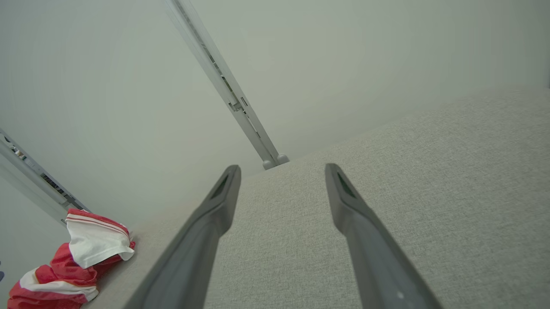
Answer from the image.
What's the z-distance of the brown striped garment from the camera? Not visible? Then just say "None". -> None
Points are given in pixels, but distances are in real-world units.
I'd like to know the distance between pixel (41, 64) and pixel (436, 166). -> About 1232 millimetres apart.
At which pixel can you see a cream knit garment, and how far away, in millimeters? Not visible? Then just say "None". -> None
